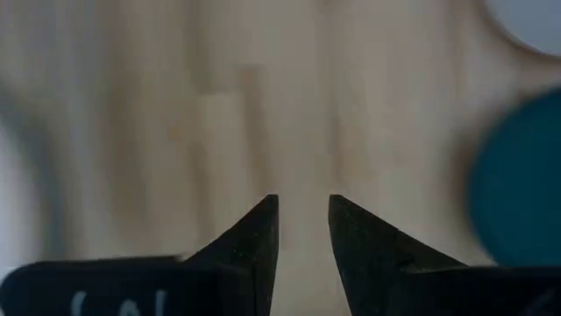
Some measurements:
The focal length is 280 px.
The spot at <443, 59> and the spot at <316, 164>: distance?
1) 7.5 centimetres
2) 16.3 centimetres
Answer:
2
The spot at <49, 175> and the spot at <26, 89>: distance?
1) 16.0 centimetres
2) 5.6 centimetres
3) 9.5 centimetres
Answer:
3
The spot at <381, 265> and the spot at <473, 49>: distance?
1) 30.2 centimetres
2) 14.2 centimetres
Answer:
1
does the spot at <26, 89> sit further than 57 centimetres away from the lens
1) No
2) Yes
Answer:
1
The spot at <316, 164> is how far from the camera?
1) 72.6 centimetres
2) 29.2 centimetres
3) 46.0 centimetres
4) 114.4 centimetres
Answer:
2
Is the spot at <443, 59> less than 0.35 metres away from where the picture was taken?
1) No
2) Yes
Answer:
2
